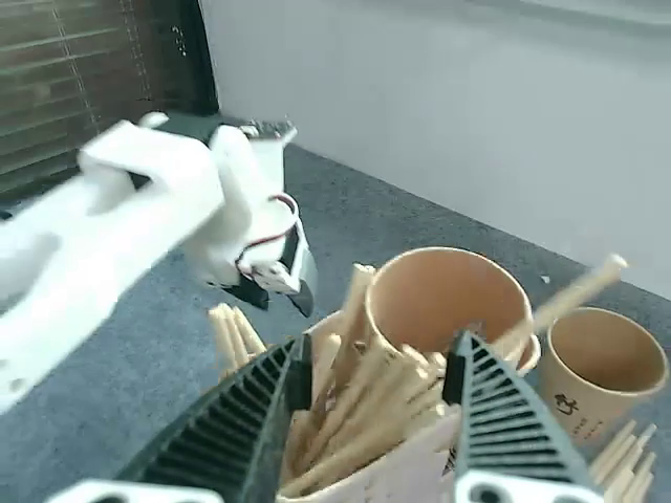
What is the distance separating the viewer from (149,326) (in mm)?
440

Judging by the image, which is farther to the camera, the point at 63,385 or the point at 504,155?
the point at 504,155

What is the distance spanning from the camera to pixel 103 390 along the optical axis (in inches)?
15.34

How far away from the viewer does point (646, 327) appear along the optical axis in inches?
17.26

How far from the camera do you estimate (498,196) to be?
556mm

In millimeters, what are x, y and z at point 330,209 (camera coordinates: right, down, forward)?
(-21, -53, 577)

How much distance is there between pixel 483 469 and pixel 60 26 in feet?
2.387

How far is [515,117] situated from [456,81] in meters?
0.074

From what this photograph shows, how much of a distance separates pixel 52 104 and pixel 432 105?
497mm

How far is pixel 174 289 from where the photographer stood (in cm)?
47.5

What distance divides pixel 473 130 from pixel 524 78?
8.0 cm

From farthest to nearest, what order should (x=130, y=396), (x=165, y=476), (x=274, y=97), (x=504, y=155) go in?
(x=274, y=97) → (x=504, y=155) → (x=130, y=396) → (x=165, y=476)

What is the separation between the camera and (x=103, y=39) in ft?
2.132

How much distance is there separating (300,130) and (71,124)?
315 millimetres

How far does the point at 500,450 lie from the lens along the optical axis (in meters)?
0.083

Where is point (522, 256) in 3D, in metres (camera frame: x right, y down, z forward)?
(0.189, 0.004, 0.511)

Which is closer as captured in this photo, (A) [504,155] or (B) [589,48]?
(B) [589,48]

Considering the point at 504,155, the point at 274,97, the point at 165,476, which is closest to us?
the point at 165,476

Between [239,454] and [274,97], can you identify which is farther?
[274,97]

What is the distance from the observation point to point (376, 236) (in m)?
0.537

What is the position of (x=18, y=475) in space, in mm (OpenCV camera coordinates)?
(-237, 161, 337)

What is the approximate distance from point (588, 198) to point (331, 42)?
0.347 metres

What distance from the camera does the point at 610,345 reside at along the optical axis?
364mm
